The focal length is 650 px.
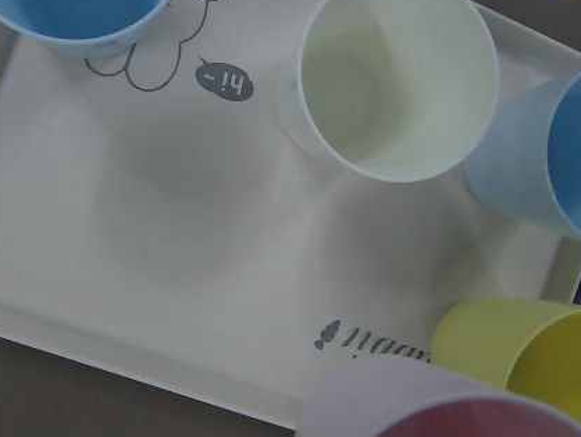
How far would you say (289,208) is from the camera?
312mm

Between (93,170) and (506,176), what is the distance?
0.182 m

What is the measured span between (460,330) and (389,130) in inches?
3.87

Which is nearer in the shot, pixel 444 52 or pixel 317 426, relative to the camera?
pixel 317 426

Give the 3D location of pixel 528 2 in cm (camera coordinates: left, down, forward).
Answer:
(-12.4, -11.3, 33.8)

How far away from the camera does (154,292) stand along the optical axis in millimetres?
301

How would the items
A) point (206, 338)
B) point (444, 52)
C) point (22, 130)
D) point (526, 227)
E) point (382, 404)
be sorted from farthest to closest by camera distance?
1. point (526, 227)
2. point (206, 338)
3. point (22, 130)
4. point (444, 52)
5. point (382, 404)

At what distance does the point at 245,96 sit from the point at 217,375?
132 millimetres

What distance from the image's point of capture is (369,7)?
25.9 cm

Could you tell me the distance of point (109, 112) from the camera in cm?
28.9

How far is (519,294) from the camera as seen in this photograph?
13.48 inches

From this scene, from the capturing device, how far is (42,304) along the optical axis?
0.289 metres

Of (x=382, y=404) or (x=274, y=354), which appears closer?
(x=382, y=404)

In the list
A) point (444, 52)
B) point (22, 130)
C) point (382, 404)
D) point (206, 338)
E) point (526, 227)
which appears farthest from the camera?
point (526, 227)

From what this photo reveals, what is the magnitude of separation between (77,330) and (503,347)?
7.23 inches

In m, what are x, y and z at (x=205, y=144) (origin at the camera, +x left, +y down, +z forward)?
(0.040, -0.035, 0.300)

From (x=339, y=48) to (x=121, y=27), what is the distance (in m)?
0.102

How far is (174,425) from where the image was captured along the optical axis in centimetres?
30.9

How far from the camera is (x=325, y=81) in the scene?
0.307m

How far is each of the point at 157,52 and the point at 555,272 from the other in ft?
0.756

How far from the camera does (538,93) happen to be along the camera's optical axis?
0.876 feet

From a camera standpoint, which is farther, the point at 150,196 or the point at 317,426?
the point at 150,196

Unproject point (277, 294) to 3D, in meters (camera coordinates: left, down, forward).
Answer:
(0.007, 0.036, 0.314)
